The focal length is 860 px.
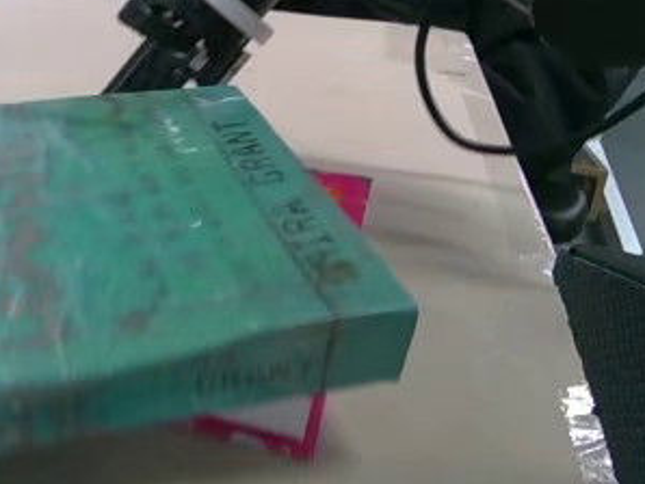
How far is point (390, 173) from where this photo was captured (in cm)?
43.5

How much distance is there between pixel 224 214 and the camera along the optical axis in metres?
0.275

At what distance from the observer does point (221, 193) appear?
28.6 cm

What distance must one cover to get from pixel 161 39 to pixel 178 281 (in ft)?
0.575

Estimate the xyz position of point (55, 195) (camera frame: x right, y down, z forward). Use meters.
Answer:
(-0.088, -0.015, 0.273)

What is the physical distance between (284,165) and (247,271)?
6.6 cm

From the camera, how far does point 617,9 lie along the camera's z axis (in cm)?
34.9

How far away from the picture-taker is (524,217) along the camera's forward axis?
0.417 meters

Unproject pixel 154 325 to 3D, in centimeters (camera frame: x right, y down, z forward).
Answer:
(-4.5, 2.2, 22.6)

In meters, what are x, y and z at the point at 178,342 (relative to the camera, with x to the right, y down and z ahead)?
(-0.038, 0.026, 0.221)

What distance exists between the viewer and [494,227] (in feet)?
1.322

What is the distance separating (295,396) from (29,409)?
0.072m

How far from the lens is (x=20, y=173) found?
0.917 feet

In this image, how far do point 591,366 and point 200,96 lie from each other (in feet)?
0.854

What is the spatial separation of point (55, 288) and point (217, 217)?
0.061 m

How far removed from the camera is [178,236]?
0.262 m

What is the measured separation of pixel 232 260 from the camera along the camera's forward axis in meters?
0.254

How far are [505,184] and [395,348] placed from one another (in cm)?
21.9
